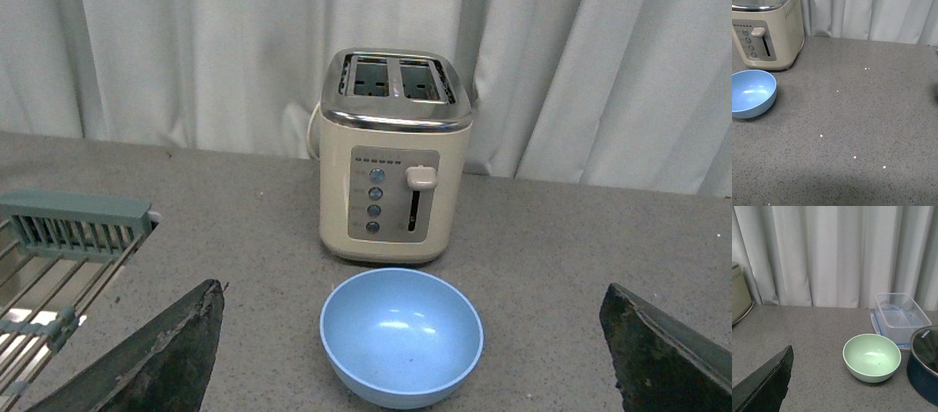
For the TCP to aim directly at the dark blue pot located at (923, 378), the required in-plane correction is 14.4 cm right and 21.3 cm down.
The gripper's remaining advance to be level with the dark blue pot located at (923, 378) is 14.8 cm.
